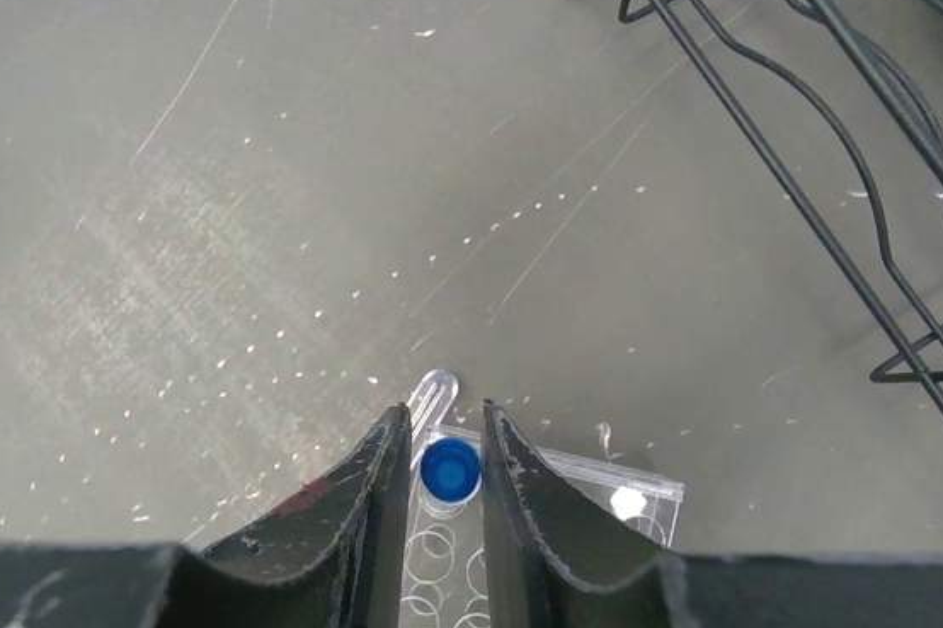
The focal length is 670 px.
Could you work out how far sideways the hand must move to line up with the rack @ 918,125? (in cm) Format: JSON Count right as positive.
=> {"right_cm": 9}
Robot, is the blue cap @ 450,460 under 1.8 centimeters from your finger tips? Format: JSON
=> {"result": true}
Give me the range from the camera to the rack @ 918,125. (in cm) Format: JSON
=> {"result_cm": 12}
